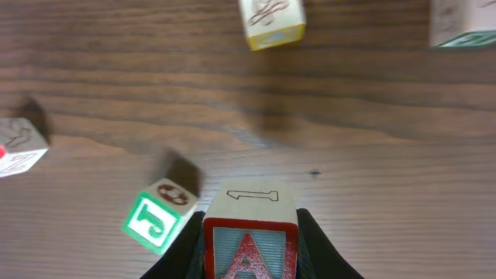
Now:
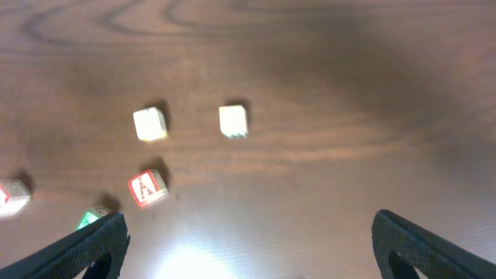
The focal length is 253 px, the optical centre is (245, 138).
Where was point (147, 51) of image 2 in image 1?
out of view
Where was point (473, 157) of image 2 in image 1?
out of view
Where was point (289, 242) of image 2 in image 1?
out of view
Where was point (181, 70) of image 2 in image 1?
out of view
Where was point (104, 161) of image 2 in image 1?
[169, 90]
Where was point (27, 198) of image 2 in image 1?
[43, 152]
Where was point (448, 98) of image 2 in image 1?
out of view
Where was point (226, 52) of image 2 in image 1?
out of view
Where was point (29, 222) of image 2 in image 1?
[51, 189]
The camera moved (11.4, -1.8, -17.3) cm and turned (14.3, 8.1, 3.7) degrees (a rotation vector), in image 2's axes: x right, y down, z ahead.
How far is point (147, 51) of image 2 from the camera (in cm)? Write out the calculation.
Same point in image 1: out of view, so can't triangulate
Depth: about 35.7 cm
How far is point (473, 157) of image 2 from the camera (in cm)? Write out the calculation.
Same point in image 1: out of view, so can't triangulate
Depth: about 33.2 cm
